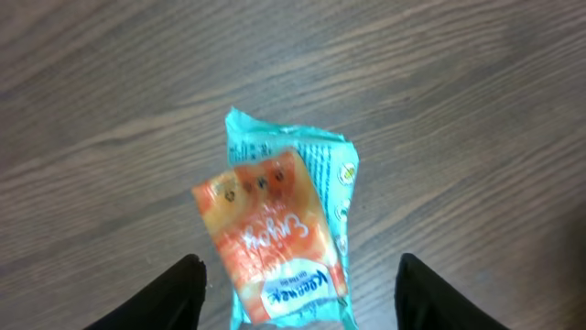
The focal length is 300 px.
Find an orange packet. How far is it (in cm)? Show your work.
Position in the image: (259, 205)
Edges: (244, 165), (298, 308)
Span in the image = sqrt((298 - 244)^2 + (308 - 165)^2) = 153 px
Actual span ≈ 7.5 cm
Distance = focal length * actual span / span in the image = 300 * 7.5 / 153 = 14.7 cm
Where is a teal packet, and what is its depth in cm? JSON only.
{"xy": [259, 138], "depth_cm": 15.7}
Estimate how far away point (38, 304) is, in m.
0.26
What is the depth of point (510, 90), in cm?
27.7
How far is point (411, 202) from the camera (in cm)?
27.6
